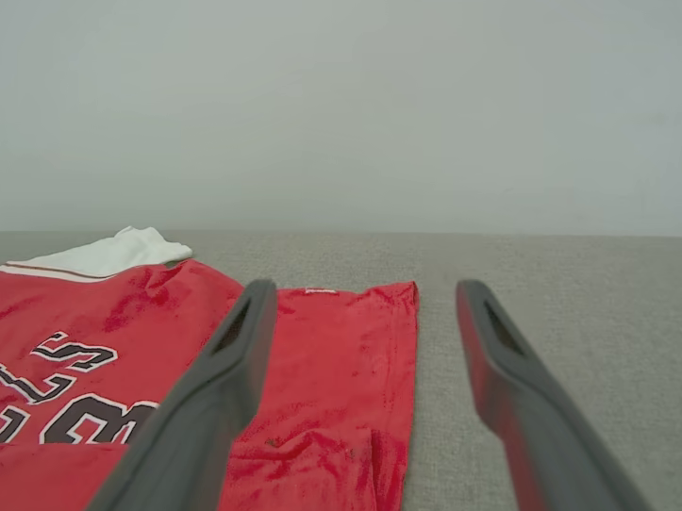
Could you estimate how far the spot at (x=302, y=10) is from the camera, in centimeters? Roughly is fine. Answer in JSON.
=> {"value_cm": 53}
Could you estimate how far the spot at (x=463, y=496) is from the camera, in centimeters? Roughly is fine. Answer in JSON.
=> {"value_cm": 22}
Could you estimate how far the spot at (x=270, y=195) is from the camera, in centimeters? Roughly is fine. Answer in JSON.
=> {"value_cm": 65}
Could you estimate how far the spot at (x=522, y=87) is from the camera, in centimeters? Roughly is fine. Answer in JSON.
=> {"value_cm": 52}
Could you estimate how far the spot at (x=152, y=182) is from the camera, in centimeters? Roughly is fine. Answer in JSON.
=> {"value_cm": 69}
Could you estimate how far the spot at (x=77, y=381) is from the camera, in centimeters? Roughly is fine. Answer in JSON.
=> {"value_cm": 31}
